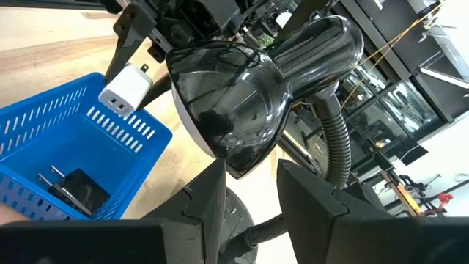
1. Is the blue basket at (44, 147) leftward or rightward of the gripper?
Left
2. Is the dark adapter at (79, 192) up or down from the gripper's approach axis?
Down
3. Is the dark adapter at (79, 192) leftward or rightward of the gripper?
Left
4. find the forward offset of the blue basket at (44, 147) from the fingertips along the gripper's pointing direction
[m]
0.113 m
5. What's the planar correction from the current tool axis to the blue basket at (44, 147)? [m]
Left 0.195 m; down 0.041 m
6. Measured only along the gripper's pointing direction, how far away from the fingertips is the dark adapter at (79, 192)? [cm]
8.9 cm
